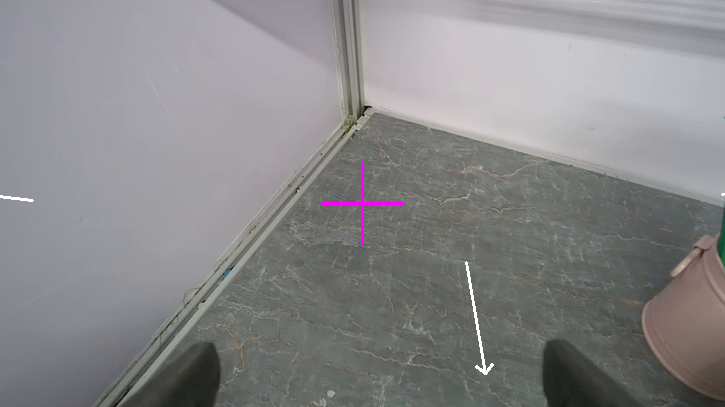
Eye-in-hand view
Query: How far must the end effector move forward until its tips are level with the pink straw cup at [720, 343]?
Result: 11.2 cm
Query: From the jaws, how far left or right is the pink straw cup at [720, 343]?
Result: right 27.7 cm
